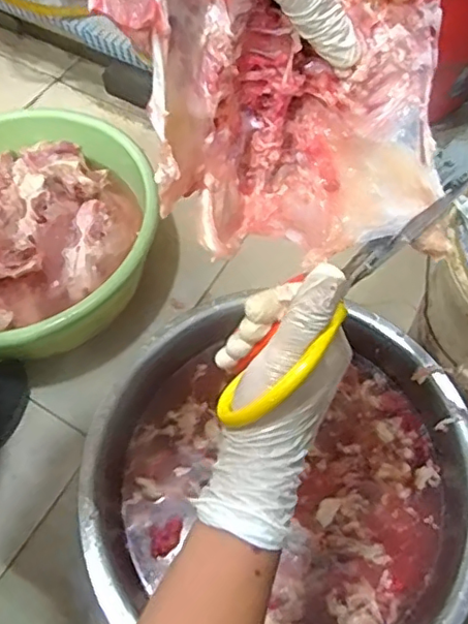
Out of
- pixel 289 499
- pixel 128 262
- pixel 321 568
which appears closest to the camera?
pixel 289 499

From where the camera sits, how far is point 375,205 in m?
0.338

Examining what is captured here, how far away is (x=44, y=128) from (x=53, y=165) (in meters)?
0.079

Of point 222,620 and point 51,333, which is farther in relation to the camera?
point 51,333

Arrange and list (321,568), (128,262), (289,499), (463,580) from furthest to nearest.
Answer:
(128,262) → (321,568) → (463,580) → (289,499)

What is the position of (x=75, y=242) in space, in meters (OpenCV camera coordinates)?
(-0.253, -0.116, 0.935)

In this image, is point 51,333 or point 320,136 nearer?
point 320,136

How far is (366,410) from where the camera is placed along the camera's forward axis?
0.827 metres

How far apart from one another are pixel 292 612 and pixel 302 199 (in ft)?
1.836

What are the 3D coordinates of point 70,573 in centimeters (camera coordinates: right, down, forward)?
(-21.3, 33.7, 82.0)

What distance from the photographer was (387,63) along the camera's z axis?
31.1cm

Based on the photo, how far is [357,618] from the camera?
0.716 m

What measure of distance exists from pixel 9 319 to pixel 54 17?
58.1 centimetres

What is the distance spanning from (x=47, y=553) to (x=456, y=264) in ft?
2.136

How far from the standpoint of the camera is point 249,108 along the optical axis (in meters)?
0.325

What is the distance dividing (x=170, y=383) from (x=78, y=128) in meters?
0.481

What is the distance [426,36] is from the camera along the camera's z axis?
29.9cm

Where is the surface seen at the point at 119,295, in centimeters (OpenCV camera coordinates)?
(-16.2, -2.7, 83.7)

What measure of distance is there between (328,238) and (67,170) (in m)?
0.727

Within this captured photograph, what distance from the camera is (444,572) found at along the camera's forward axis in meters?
0.713

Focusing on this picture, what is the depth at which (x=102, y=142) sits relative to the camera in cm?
100.6

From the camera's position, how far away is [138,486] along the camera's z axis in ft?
2.581
